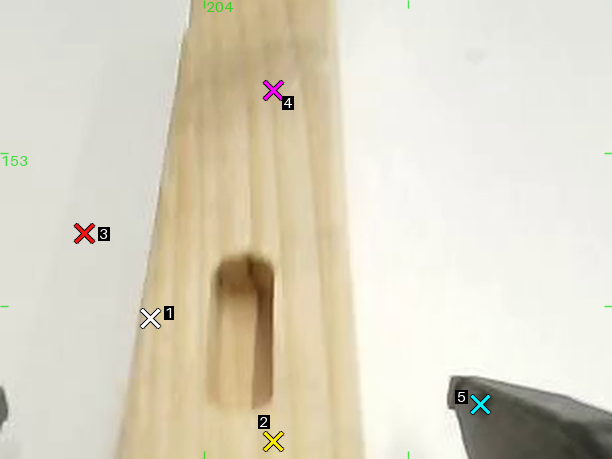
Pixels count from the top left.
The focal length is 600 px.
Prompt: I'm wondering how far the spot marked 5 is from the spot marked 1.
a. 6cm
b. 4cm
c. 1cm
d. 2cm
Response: a

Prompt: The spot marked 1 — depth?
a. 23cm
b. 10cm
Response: b

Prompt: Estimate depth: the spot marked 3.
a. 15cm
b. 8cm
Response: a

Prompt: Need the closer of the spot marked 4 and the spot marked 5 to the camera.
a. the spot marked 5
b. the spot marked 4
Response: a

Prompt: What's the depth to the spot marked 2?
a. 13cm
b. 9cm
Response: b

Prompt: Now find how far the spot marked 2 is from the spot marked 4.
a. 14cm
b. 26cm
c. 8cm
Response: c

